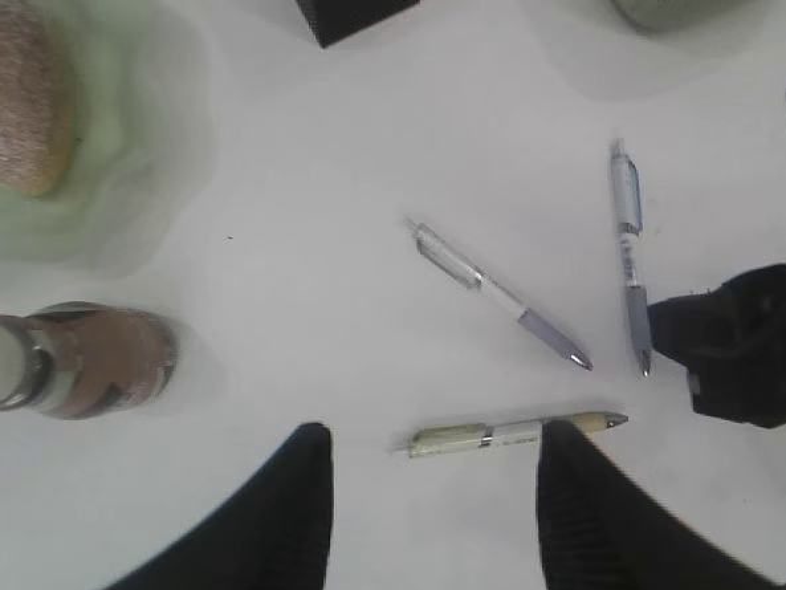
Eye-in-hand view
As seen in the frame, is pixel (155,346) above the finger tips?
yes

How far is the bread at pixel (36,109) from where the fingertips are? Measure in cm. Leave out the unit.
33.2

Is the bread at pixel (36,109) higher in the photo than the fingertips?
yes

